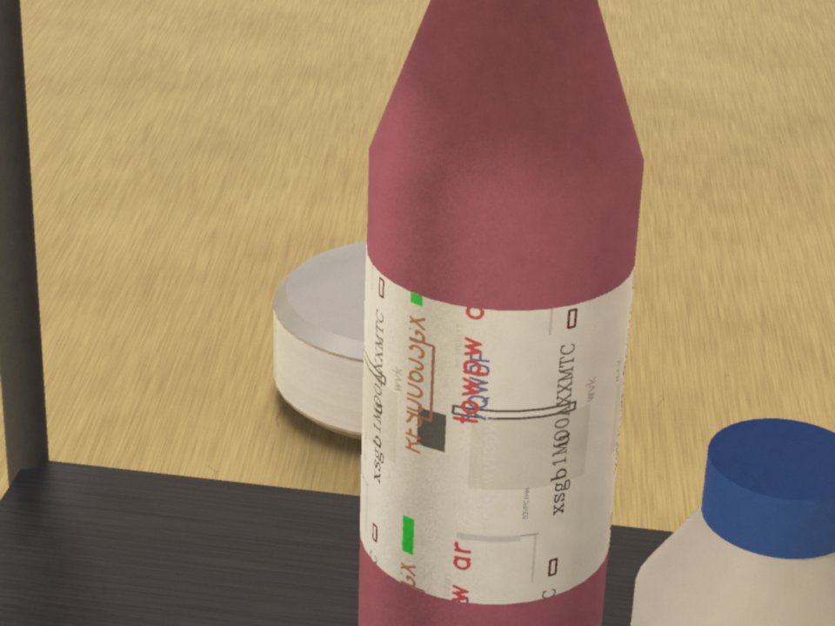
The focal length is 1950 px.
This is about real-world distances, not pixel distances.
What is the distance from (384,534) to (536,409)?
0.174 ft

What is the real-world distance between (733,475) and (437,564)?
9.7 cm

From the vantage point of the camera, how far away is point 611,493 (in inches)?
17.88

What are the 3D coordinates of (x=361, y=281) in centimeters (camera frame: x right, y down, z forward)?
(-1.8, -1.0, 63.6)

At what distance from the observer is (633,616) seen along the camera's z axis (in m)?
0.389

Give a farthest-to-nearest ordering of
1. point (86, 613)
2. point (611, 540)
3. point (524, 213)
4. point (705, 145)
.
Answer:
point (705, 145) → point (611, 540) → point (86, 613) → point (524, 213)

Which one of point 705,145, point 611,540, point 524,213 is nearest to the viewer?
point 524,213

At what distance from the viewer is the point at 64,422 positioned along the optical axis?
61.8 cm

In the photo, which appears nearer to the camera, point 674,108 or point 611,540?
point 611,540

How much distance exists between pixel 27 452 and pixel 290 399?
9.6cm

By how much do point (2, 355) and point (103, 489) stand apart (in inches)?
1.87

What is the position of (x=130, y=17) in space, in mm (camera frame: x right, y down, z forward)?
(-143, -147, 969)

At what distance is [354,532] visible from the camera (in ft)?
1.769

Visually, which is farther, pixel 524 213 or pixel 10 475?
pixel 10 475

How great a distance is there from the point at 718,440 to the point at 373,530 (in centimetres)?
10.6

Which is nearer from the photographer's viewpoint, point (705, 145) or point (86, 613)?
point (86, 613)

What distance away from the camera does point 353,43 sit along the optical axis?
94.6 centimetres

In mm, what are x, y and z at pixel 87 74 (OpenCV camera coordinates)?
(-152, -110, 896)

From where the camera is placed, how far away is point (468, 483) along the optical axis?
429mm

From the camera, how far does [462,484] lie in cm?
43.0

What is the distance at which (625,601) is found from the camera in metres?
0.514

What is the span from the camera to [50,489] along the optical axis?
0.553 metres

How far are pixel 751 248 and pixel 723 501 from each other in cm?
39.5
